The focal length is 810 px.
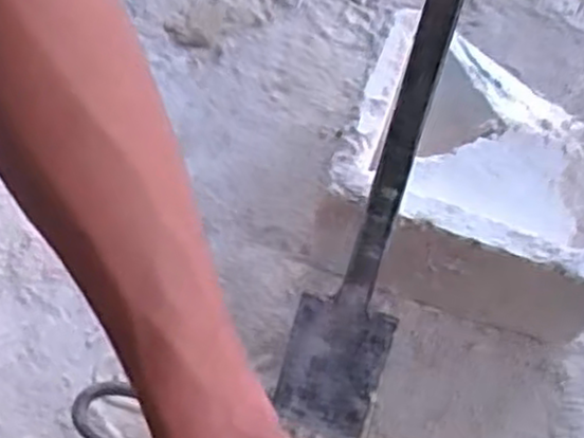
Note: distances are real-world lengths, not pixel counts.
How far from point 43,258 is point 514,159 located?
0.328 m

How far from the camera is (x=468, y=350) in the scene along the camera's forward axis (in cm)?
55.9

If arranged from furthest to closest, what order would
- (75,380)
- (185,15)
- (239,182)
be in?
(185,15) → (239,182) → (75,380)

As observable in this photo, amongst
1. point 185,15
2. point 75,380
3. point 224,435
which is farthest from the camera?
point 185,15

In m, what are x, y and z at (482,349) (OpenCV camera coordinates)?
(0.135, 0.092, 0.560)

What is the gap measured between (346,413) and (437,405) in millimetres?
70

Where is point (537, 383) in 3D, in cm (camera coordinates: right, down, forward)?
(17.2, 11.5, 55.1)

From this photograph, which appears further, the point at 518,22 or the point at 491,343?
the point at 518,22

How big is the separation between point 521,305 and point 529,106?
0.151 meters

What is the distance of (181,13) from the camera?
681mm

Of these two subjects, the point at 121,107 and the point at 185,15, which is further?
the point at 185,15

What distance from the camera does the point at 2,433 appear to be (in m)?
0.519

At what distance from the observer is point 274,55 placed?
674mm

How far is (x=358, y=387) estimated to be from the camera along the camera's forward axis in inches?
20.19

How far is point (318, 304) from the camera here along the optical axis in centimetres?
50.7

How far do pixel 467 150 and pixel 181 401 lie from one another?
11.16 inches

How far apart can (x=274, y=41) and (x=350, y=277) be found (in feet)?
0.871

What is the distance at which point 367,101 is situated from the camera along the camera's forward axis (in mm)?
530

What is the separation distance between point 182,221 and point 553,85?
45.9 cm

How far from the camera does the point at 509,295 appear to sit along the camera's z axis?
0.524 metres

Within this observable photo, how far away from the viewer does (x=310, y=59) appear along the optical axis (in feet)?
2.216

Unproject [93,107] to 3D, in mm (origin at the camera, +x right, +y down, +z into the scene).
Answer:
(-69, -39, 296)

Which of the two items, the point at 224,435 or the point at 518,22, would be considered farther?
the point at 518,22
